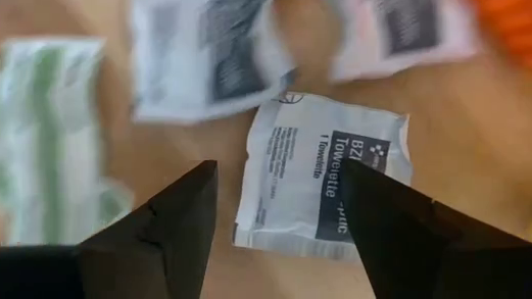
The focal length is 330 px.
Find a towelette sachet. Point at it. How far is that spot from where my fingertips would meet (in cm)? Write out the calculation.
Where the fingertips would meet: pixel (283, 171), depth ≈ 10.9 cm
Towelette sachet: pixel (323, 177), depth ≈ 10.1 cm
Forward = object depth - fingertip depth = 10.1 - 10.9 = -0.8 cm
Right of the fingertips ≈ 1.1 cm
Down from the fingertips ≈ 0.0 cm
Straight-line distance = √(forward² + right² + down²) = √((-0.8)² + 1.1² + 0.0²) = 1.4 cm
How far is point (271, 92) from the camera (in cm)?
10.0
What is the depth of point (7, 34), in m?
0.100
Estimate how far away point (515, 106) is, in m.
0.099
